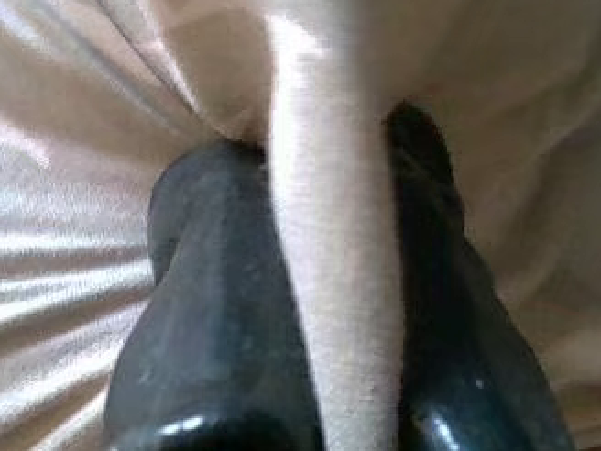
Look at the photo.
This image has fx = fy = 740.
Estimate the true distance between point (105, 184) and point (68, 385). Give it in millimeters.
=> approx. 27 mm
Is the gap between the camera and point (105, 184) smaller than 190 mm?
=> yep
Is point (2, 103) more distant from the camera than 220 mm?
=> nope
